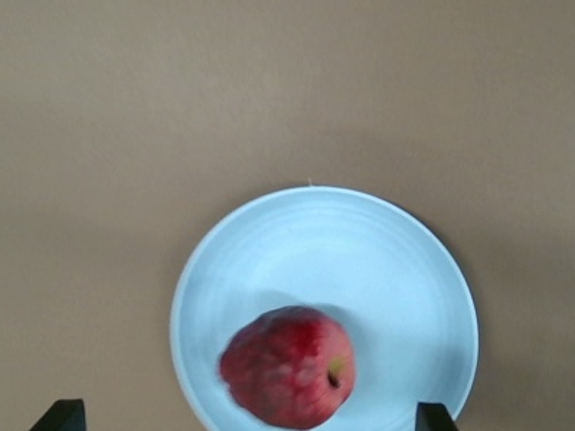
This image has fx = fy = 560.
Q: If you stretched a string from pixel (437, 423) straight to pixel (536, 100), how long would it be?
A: ~279 mm
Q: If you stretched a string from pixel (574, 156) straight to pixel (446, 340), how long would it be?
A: ~143 mm
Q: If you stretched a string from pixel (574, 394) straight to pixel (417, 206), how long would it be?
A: ~162 mm
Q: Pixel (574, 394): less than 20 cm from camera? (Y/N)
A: N
